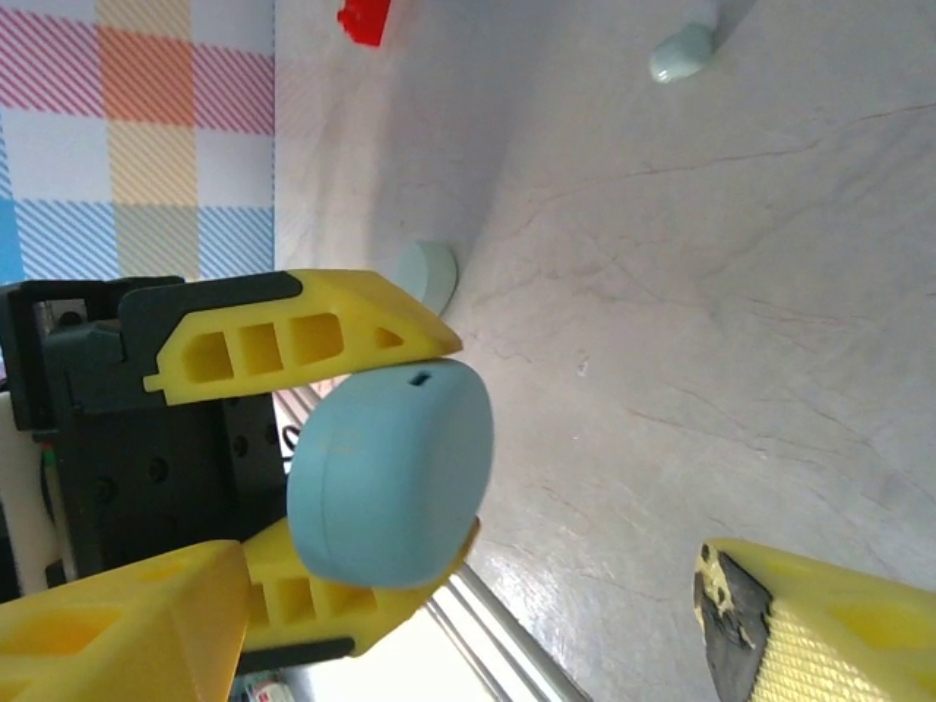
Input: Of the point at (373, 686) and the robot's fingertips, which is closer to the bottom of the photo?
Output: the point at (373, 686)
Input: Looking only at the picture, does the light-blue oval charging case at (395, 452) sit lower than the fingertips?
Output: no
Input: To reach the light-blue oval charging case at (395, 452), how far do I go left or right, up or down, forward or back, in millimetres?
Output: 13 mm left, 10 mm up, 17 mm forward
